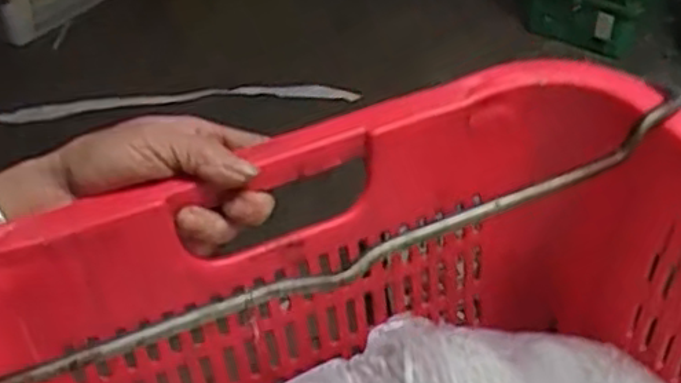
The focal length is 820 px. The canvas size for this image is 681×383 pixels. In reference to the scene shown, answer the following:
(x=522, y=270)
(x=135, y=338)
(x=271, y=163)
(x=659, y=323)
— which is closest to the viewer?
(x=135, y=338)

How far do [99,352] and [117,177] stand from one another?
99mm

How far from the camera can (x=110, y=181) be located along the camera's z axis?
0.414 metres

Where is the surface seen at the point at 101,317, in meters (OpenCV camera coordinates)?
(-0.123, 0.065, 0.423)

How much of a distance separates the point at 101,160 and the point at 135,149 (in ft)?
0.060

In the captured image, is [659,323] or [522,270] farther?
[522,270]

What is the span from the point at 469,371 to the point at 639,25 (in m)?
2.322

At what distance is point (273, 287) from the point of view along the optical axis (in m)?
0.377

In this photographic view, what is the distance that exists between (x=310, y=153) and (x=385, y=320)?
13.3cm

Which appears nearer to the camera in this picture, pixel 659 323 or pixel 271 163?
pixel 271 163

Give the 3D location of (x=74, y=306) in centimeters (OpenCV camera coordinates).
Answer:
(-13.4, 5.8, 41.5)

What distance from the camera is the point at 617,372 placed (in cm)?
47.9

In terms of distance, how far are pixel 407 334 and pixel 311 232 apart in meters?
0.092

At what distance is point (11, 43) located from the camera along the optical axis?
89.29 inches

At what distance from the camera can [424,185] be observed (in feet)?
1.585

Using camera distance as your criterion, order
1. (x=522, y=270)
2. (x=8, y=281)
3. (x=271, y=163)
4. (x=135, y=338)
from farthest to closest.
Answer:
1. (x=522, y=270)
2. (x=271, y=163)
3. (x=8, y=281)
4. (x=135, y=338)

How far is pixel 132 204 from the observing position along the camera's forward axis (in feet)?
1.356

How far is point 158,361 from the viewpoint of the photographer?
0.459m

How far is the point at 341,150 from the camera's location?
0.460 metres

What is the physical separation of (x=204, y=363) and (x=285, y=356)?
0.051 m

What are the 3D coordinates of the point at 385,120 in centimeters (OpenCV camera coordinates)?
(2.5, -3.9, 46.0)

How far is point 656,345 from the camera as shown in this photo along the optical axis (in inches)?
19.22

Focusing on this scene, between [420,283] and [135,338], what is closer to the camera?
[135,338]
